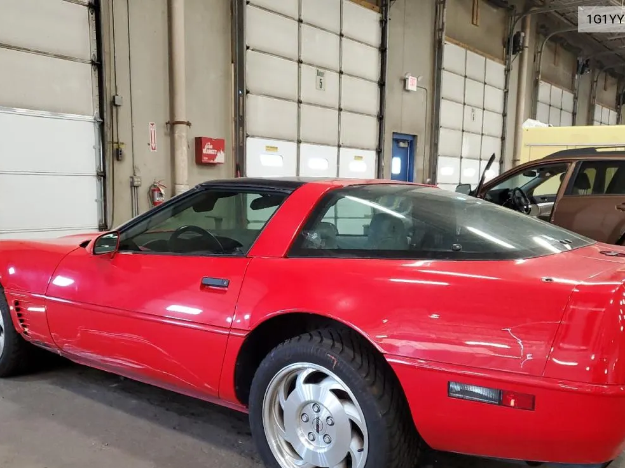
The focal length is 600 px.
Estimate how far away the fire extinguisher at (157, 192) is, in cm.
838.3
